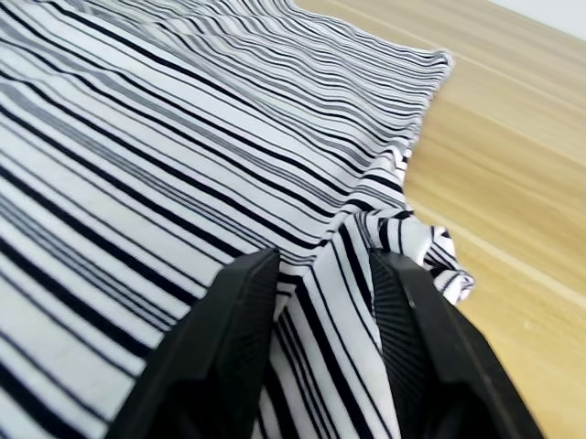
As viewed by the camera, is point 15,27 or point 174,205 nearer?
point 174,205

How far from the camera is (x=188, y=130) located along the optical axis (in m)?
0.14

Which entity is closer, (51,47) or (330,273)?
(330,273)

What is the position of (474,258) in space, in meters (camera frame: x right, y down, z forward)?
(0.089, 0.012, 0.138)

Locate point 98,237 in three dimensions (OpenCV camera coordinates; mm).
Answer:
(-72, 1, 102)

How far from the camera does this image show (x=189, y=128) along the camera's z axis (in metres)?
0.14

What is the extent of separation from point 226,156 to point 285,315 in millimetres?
83

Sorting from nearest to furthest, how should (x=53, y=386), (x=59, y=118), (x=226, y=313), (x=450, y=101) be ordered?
1. (x=226, y=313)
2. (x=53, y=386)
3. (x=59, y=118)
4. (x=450, y=101)

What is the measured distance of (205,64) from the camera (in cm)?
18.2

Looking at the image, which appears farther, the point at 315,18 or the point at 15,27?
the point at 315,18

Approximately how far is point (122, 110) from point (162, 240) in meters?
0.09

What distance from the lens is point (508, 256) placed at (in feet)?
0.47

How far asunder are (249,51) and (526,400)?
25.6 centimetres

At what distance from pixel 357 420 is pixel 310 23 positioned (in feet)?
0.99

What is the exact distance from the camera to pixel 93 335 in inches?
3.56

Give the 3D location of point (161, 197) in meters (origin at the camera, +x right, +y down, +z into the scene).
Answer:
(-0.056, -0.016, 0.117)

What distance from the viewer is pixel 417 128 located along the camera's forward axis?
0.19 m

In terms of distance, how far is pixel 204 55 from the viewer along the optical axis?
18.8 centimetres

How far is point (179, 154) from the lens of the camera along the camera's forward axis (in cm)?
13.2

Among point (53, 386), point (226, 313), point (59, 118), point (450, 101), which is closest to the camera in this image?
point (226, 313)

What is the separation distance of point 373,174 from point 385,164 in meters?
0.01

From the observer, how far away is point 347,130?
17.1cm

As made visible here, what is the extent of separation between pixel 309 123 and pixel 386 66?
0.415ft
